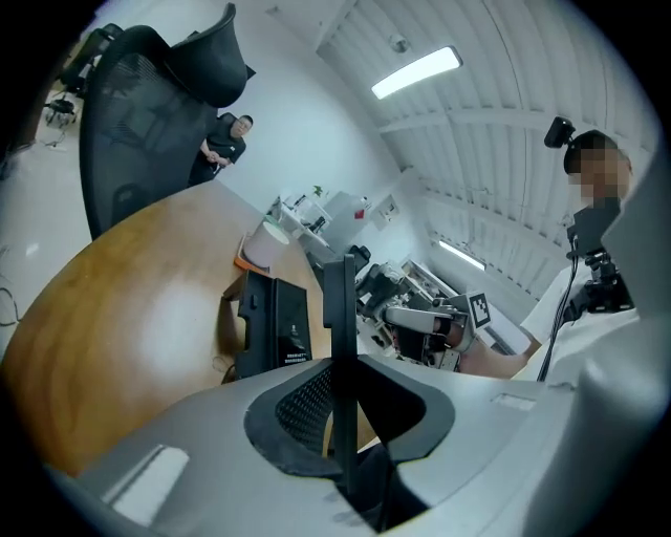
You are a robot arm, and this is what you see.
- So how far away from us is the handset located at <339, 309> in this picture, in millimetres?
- About 106 millimetres
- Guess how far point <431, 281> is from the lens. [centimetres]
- About 346.6 centimetres
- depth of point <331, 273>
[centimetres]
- About 11.6 centimetres
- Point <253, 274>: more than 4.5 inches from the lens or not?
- Yes
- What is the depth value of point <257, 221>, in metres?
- About 0.643 metres
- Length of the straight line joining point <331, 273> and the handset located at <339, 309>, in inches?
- About 1.1 inches
